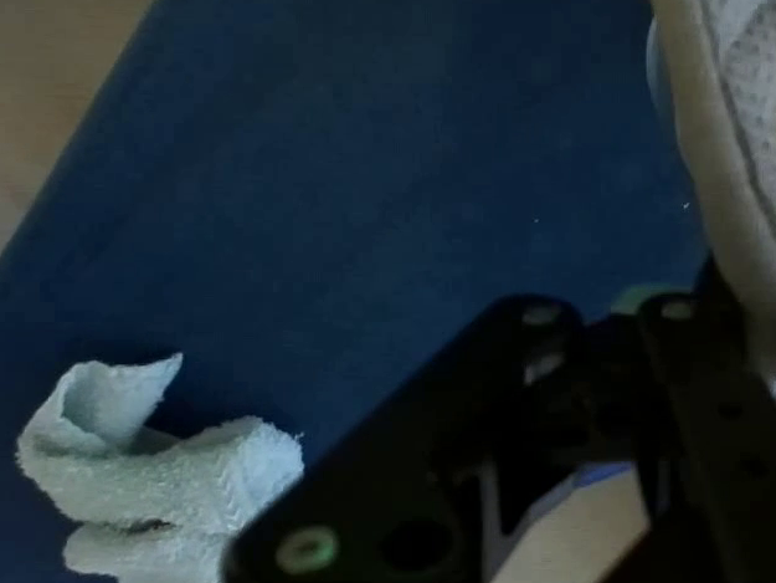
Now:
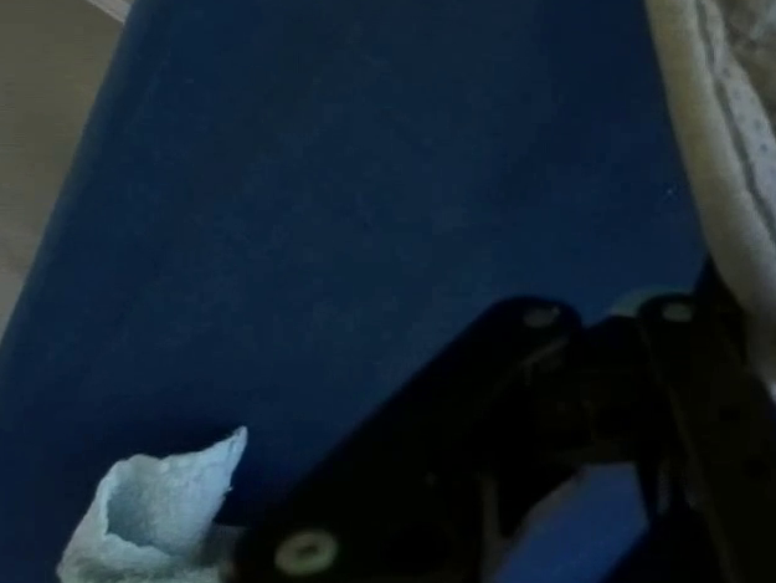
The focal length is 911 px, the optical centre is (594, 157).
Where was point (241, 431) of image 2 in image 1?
[178, 356]
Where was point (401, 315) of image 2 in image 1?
[315, 280]
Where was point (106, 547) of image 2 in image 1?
[58, 427]
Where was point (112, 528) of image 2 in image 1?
[65, 414]
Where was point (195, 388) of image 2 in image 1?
[147, 315]
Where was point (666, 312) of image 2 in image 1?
on the gripper
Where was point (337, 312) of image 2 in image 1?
[265, 271]
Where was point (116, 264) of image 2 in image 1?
[99, 209]
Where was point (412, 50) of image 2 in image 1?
[347, 80]
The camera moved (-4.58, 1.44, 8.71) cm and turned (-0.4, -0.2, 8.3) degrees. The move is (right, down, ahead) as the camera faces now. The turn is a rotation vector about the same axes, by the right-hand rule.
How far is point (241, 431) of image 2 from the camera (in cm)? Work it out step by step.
Match in image 1: (178, 356)
Lens distortion: small
With the camera's turn undone = (178, 356) rotated by (0.4, 0.2, -8.3) degrees = (215, 407)
Shift in x = 215 - 241 = -26 px
Pixels from centre = 215 - 594 = -379 px
Depth = (focal length · move right - pixels from centre · move ahead) / shift = (911 · (-4.58) - (-379) · 8.71) / (-26) = (-4172.38 - (-3301.09)) / (-26) = -871.29 / (-26) = 33.5 cm
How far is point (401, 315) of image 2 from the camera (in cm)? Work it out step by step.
Match in image 1: (315, 280)
Lens distortion: small
With the camera's turn undone = (315, 280) rotated by (0.4, 0.2, -8.3) degrees = (339, 312)
Shift in x = 339 - 401 = -62 px
Pixels from centre = 339 - 594 = -255 px
Depth = (focal length · move right - pixels from centre · move ahead) / shift = (911 · (-4.58) - (-255) · 8.71) / (-62) = (-4172.38 - (-2221.05)) / (-62) = -1951.33 / (-62) = 31.5 cm
